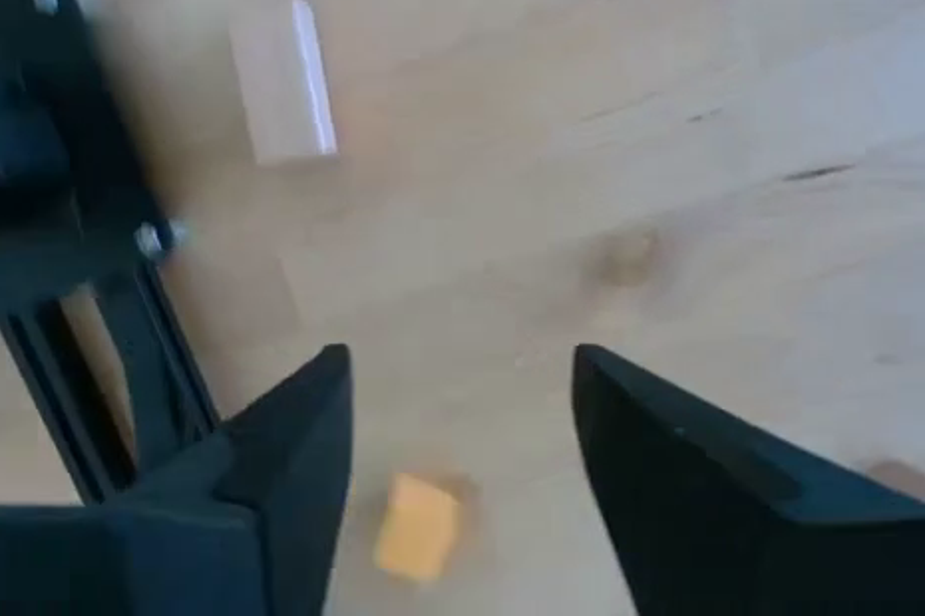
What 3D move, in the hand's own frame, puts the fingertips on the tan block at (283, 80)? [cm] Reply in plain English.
Using the gripper's own axes, the move from the fingertips to the tan block at (283, 80) is 5.8 cm left, 3.6 cm up and 18.9 cm forward.
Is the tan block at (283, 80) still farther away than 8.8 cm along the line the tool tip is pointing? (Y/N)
Y
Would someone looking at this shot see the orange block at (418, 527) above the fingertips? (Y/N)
N.
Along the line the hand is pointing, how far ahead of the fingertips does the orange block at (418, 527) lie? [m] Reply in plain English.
The gripper's remaining advance to be level with the orange block at (418, 527) is 0.151 m.
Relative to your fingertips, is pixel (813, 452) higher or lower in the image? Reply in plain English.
Pixel (813, 452) is lower in the image.
